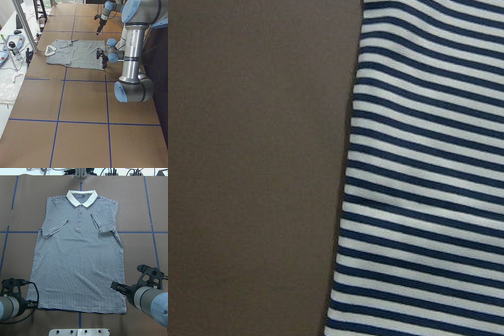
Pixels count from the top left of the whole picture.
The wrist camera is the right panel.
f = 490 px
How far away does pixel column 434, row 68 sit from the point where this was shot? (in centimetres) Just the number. 20.3
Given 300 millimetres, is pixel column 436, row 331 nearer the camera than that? yes
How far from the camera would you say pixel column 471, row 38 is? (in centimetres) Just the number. 20.5
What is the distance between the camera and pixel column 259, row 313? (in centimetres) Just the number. 19.3
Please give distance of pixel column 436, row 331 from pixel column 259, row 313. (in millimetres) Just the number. 67
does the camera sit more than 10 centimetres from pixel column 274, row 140 yes
